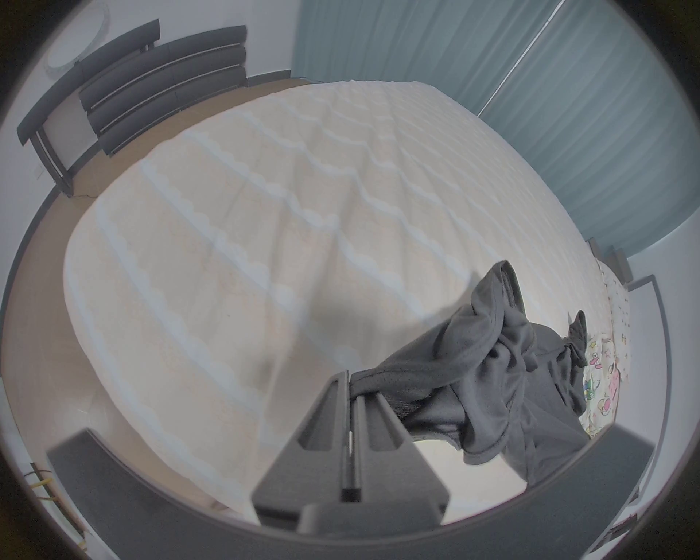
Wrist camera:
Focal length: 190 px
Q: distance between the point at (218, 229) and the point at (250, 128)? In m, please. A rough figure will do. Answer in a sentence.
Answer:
The estimated distance from the point at (250, 128) to the point at (218, 229) is 0.18m.
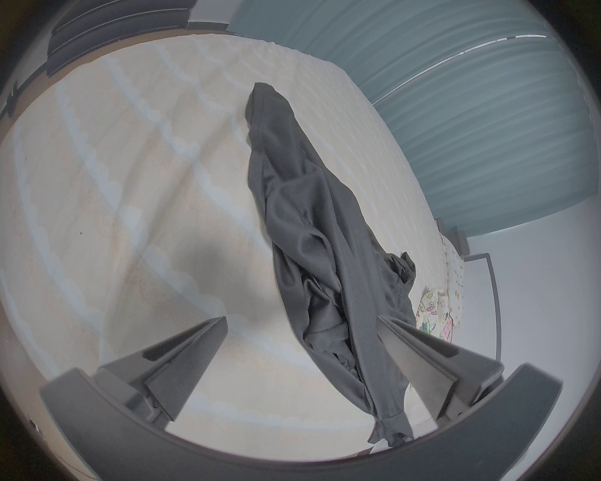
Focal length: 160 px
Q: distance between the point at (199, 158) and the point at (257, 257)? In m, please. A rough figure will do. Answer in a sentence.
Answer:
The estimated distance from the point at (257, 257) to the point at (199, 158) is 0.11m.
